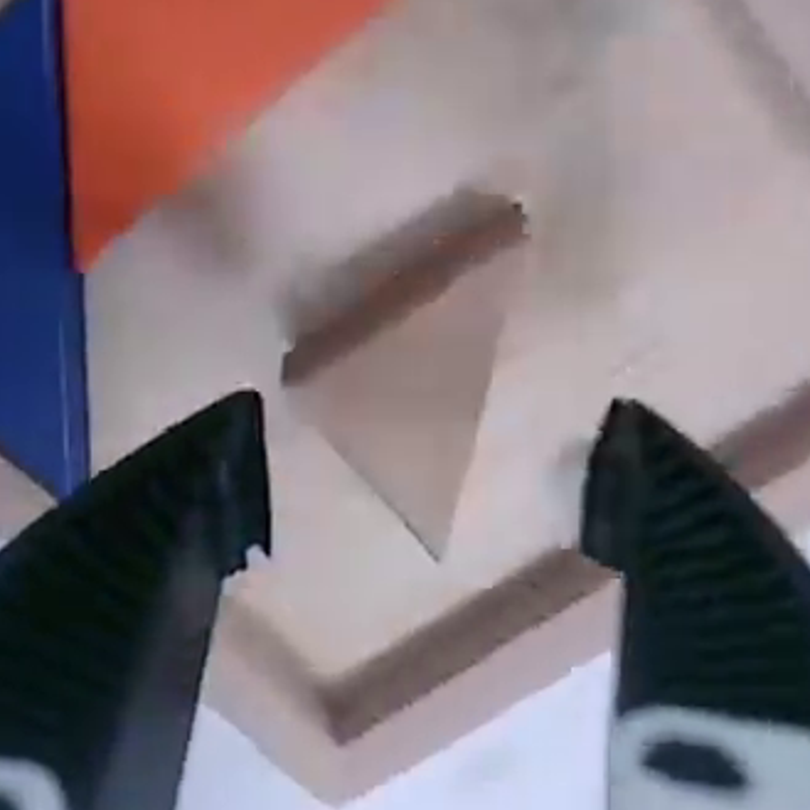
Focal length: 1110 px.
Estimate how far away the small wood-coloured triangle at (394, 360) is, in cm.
13.7
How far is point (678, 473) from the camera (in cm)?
10.8
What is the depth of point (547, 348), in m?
0.135
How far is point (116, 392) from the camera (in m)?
0.139
